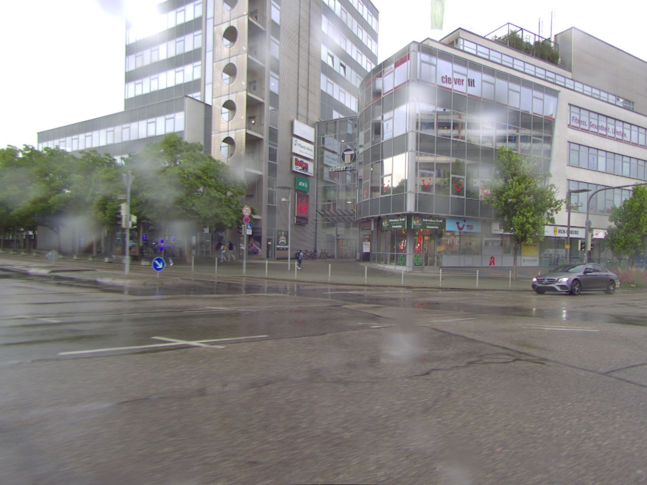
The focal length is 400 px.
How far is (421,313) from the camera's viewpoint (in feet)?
30.2

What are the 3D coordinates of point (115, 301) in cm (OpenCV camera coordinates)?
(-529, 144, 1037)

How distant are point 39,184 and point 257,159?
21.6 meters

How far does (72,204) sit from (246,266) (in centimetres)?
2616

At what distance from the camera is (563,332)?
7.40 m

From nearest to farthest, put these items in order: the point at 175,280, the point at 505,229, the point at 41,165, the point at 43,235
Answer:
the point at 175,280 < the point at 505,229 < the point at 41,165 < the point at 43,235

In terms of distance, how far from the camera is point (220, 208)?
1259 inches

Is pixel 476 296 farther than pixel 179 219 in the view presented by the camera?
No

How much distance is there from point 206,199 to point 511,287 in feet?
74.0

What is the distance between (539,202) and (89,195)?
39166 millimetres

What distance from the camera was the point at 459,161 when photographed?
3352 centimetres

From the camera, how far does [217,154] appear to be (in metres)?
40.1

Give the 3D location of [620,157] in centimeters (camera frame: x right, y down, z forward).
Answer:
(3250, -892, 4226)

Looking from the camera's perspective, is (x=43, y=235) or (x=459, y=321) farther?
(x=43, y=235)

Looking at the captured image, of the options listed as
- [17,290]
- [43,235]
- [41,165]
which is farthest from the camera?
[43,235]

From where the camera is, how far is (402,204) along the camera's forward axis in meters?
29.2

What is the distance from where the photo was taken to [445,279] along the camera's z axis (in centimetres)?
2289

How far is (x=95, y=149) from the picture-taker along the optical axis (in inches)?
1743

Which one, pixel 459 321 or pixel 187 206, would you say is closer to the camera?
pixel 459 321

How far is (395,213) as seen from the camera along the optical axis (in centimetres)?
3035

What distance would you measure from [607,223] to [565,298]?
3008 centimetres

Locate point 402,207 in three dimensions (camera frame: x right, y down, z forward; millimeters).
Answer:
(5872, -2430, 29101)

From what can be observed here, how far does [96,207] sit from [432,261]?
98.6 feet
